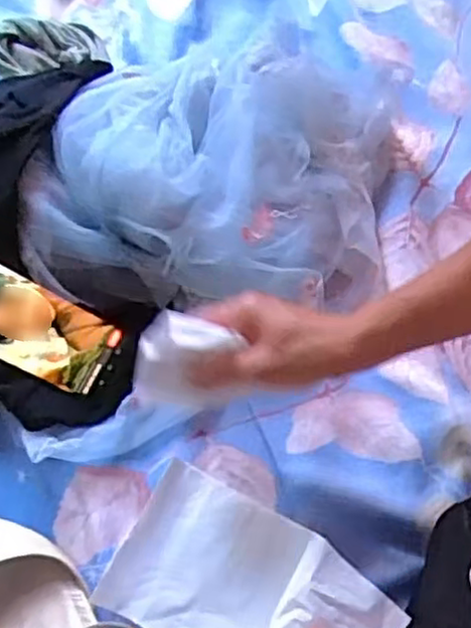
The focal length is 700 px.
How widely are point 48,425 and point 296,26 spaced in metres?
0.487

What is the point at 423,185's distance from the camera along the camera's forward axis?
70.6cm

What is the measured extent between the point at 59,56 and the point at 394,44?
14.14 inches

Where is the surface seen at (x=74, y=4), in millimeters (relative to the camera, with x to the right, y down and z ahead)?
(-179, -348, 819)

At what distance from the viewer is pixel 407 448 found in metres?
0.603

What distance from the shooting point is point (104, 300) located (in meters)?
0.646

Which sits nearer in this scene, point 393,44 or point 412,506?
point 412,506

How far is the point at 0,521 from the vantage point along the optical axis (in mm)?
601

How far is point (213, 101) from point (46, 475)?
366 millimetres

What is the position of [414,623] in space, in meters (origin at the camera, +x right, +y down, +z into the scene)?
(0.133, 0.231, 0.512)

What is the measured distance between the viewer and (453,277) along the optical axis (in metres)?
0.473

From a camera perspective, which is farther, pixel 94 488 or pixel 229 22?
pixel 229 22

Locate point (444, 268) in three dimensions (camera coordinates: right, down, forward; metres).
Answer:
(0.145, -0.032, 0.481)

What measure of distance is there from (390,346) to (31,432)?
1.029 feet

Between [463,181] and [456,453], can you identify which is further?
[463,181]

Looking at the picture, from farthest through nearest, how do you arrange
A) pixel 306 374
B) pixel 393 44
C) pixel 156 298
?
1. pixel 393 44
2. pixel 156 298
3. pixel 306 374

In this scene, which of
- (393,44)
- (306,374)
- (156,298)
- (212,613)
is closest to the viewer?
(306,374)

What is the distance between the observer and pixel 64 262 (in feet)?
2.054

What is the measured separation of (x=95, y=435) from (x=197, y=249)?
7.13 inches

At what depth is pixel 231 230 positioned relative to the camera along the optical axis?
2.001 feet

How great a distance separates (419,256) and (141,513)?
347 mm

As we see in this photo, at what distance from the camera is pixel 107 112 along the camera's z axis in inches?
25.96

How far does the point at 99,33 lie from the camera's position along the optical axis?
31.47 inches
